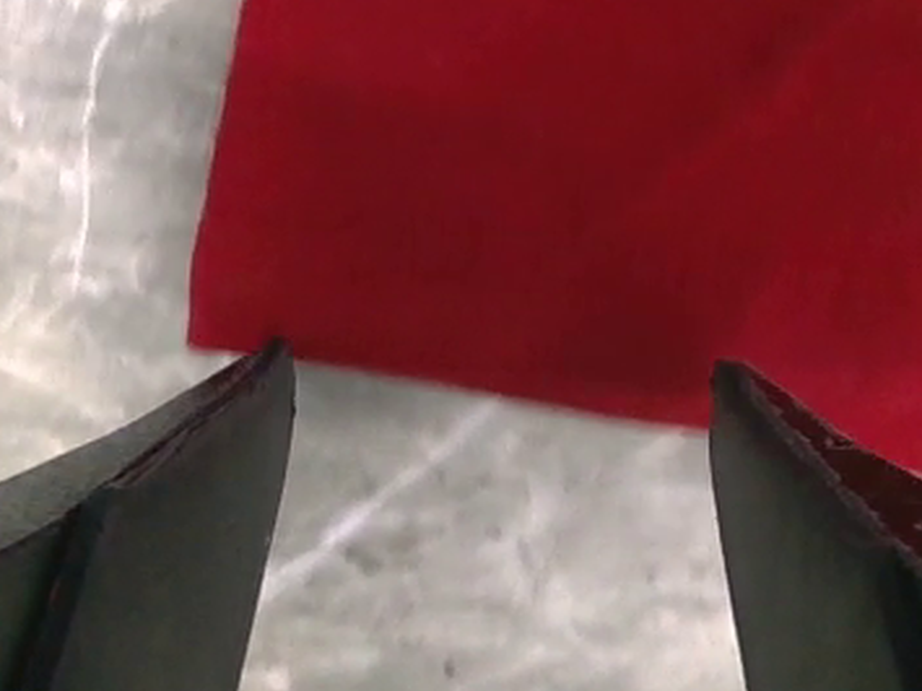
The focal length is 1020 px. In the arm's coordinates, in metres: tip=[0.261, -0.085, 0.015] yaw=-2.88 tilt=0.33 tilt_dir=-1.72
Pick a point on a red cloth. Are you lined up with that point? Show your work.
Red cloth: at (863, 16)
Spot straight below the gripper: (493, 341)
Offset right in the image ≈ 0.049 m
Offset up in the image ≈ 0.051 m
Image right, in the arm's axes = (cos(yaw), sin(yaw)) = (cos(-2.88), sin(-2.88)) = (-0.966, -0.259)
Image up, in the arm's axes = (-sin(yaw), cos(yaw)) = (0.259, -0.966)
Move = offset right × image right + offset up × image up = 0.049 × (-0.966, -0.259) + 0.051 × (0.259, -0.966) = (-0.034, -0.062) m
Target = tip + move = (0.261, -0.085) + (-0.034, -0.062) = (0.227, -0.147) m
Distance to move = √((-0.034)² + (-0.062)²) = 0.071 m
Lined up (within 0.02 m)? 0.071 ≥ 0.02, so no
